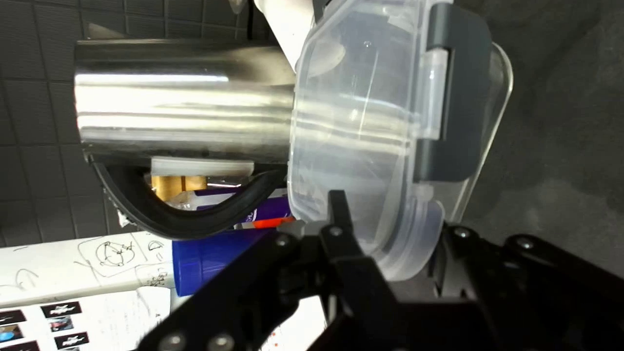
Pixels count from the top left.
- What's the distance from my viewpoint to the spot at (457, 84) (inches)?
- Maybe 4.8 in.
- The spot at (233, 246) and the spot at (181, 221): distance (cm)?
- That's roughly 14.6 cm.
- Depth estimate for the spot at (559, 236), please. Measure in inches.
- Estimated at 7.5 in.
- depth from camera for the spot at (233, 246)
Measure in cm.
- The depth is 49.4 cm.
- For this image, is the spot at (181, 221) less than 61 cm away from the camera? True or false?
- True.
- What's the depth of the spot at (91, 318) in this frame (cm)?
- It's 94.4 cm away.
